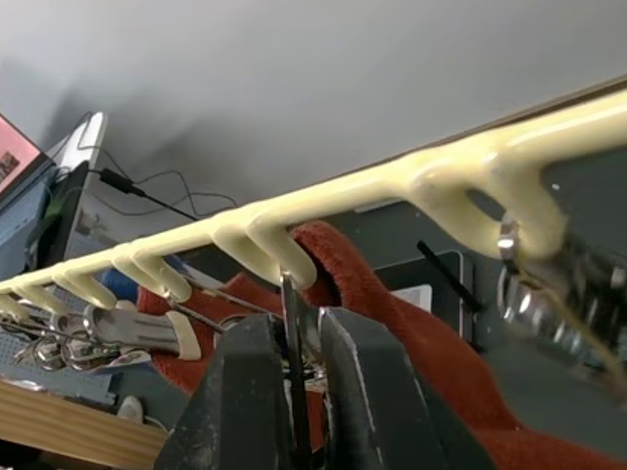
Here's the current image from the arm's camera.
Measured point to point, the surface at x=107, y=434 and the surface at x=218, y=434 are 541 millimeters apart.
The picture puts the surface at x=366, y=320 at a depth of 88 millimeters.
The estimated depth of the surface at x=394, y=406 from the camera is 70 millimeters.
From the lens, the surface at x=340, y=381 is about 81 millimeters away.
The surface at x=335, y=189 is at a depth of 95 millimeters.
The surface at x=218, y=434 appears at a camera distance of 64 millimeters.
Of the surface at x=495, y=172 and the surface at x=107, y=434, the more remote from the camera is the surface at x=107, y=434.
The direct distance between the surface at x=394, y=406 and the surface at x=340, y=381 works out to 12 millimeters.
